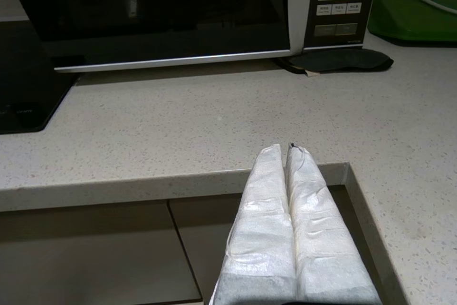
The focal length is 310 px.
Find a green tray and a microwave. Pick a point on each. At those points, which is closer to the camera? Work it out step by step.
Green tray: pixel (404, 19), depth: about 56.3 cm
Microwave: pixel (100, 34), depth: about 41.6 cm
Depths: 41.6 < 56.3
Closer to the camera: microwave
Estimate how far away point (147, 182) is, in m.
0.323
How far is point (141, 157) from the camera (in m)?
0.343
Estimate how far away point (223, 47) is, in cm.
44.6
